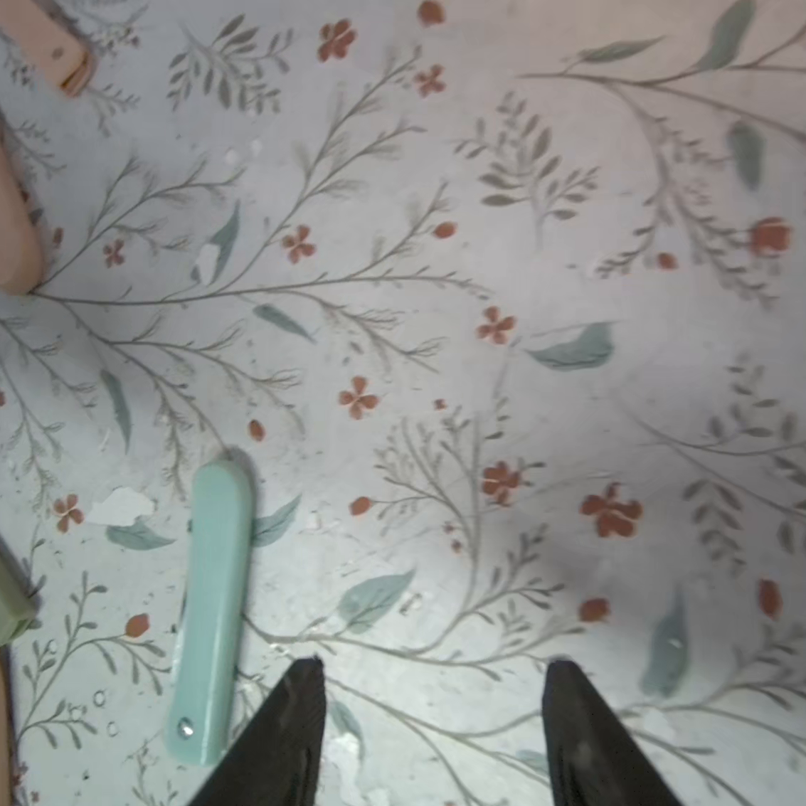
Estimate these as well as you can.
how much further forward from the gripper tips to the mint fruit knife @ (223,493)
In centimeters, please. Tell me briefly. Approximately 8.2 cm.
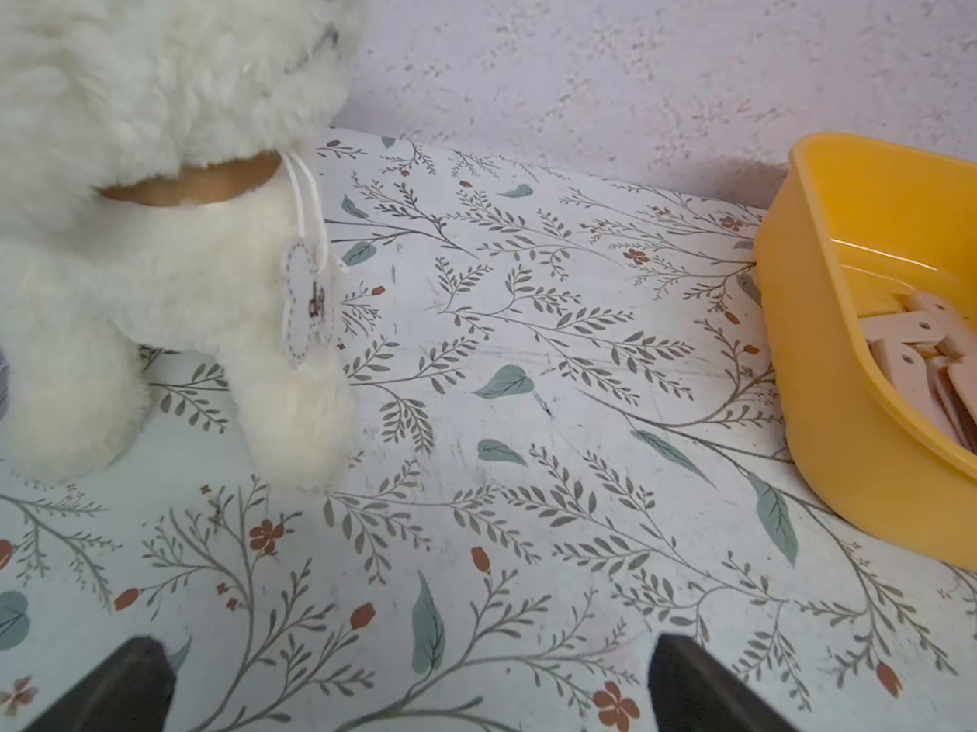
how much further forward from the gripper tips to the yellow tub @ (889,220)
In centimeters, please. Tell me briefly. Approximately 27.6 cm.
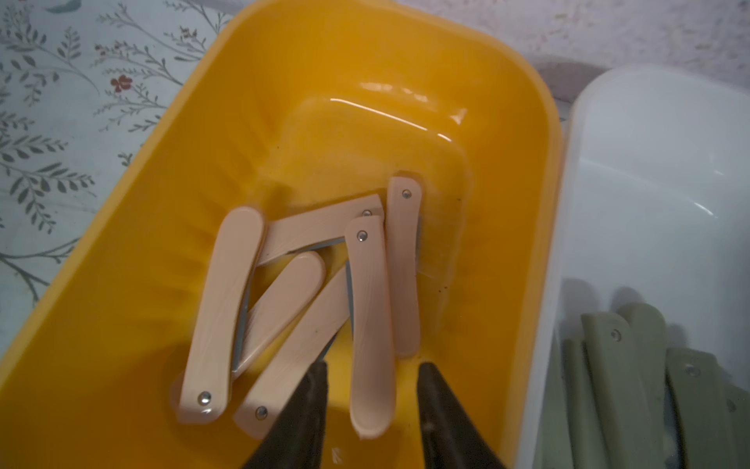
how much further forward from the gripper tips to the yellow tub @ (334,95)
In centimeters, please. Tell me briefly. Approximately 14.6 cm.
